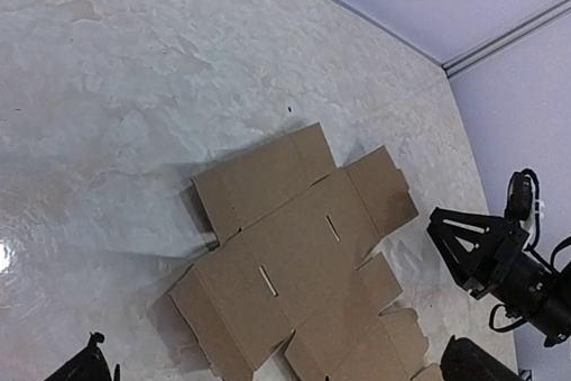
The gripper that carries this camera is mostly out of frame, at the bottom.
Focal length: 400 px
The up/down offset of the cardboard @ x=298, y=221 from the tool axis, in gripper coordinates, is 12.5 cm down.
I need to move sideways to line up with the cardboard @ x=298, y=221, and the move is 2.7 cm to the right.
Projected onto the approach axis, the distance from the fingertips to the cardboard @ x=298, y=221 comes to 26.2 cm.
